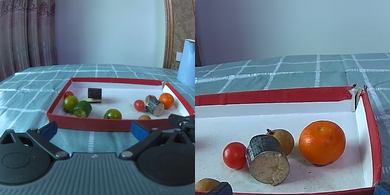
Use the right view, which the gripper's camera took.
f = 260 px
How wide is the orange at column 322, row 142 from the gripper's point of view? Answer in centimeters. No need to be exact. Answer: 4 cm
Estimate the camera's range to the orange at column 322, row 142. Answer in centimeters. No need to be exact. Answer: 23 cm
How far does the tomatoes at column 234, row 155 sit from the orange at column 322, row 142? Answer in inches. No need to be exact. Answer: 3 in
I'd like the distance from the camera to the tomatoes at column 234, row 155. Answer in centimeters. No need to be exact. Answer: 24 cm
